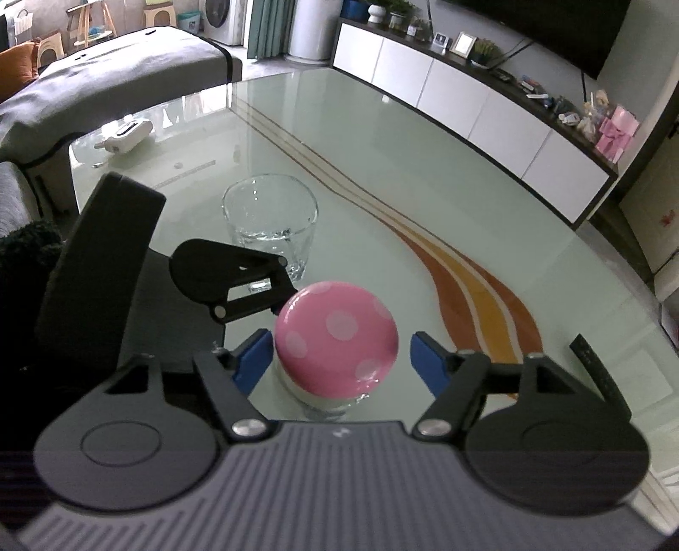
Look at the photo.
1. Trimming the image from the bottom edge upward, which of the cup or the pink cap near x=335, y=337 stays visible longer?
the cup
2. If the photo is cropped starting at the upper edge, would the pink cap near x=335, y=337 be removed before the cup?
no
3. To touch the pink cap near x=335, y=337, would the camera have to travel farther than the cup is from it?
no
